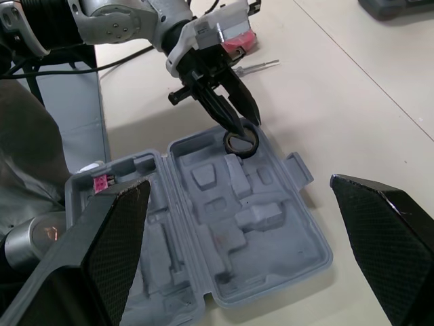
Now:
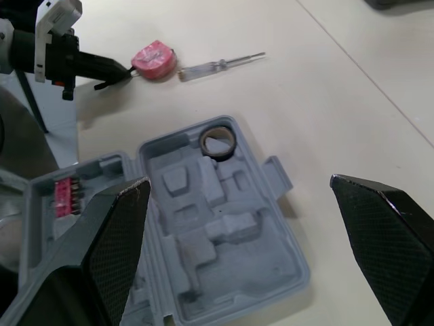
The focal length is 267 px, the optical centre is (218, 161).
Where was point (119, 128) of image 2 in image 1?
[147, 129]
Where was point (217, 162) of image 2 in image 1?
[242, 159]
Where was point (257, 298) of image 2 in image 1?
[286, 277]
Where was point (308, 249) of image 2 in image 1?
[328, 235]
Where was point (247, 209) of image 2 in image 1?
[272, 200]
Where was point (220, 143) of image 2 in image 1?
[244, 142]
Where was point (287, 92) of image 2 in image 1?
[301, 95]
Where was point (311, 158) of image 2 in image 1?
[327, 155]
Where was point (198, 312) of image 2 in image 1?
[233, 290]
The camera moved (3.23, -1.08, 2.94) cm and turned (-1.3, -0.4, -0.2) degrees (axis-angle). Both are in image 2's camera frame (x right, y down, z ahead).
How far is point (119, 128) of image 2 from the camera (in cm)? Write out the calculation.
In image 1: (147, 129)
Lens distortion: small
Corrected for the turn = (147, 129) rotated by (1.3, 0.4, 0.2) degrees = (149, 123)
Shift in x = 149 - 119 = 30 px
Pixels from centre = 149 - 218 = -69 px
Depth = (focal length * move right - pixels from centre * move ahead) / shift = (267 * 3.23 - (-69) * 2.94) / 30 = (862.41 - (-202.86)) / 30 = 1065.27 / 30 = 35.5 cm
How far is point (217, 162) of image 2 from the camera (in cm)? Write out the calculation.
In image 1: (242, 159)
Lens distortion: small
Corrected for the turn = (242, 159) rotated by (1.3, 0.4, 0.2) degrees = (244, 153)
Shift in x = 244 - 217 = 27 px
Pixels from centre = 244 - 218 = 26 px
Depth = (focal length * move right - pixels from centre * move ahead) / shift = (267 * 3.23 - 26 * 2.94) / 27 = (862.41 - 76.44) / 27 = 785.97 / 27 = 29.1 cm
